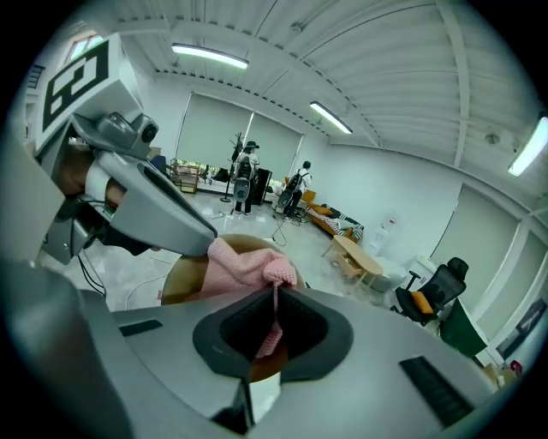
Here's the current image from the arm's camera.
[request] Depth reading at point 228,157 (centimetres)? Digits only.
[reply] 325
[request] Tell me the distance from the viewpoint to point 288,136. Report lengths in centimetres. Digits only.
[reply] 351
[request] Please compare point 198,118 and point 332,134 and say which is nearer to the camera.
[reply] point 198,118
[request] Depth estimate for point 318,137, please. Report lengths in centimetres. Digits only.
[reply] 375
